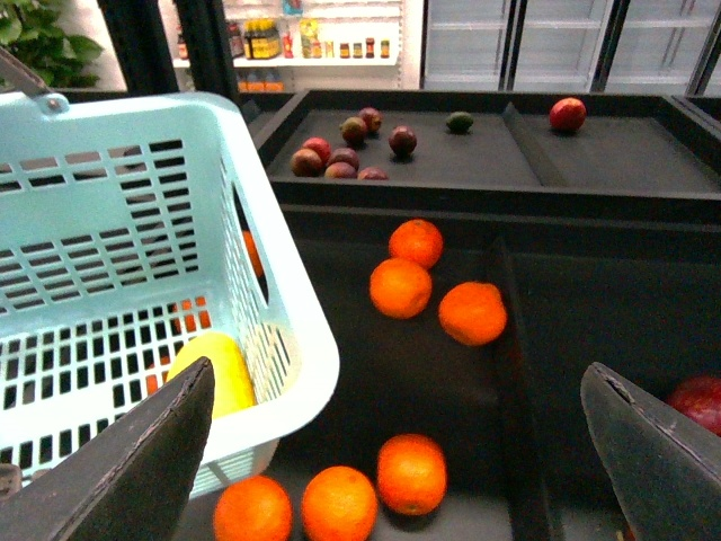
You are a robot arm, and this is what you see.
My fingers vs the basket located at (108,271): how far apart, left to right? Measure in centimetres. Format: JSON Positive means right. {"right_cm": -23.7}
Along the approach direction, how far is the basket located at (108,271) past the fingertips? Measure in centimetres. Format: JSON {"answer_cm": 27.5}
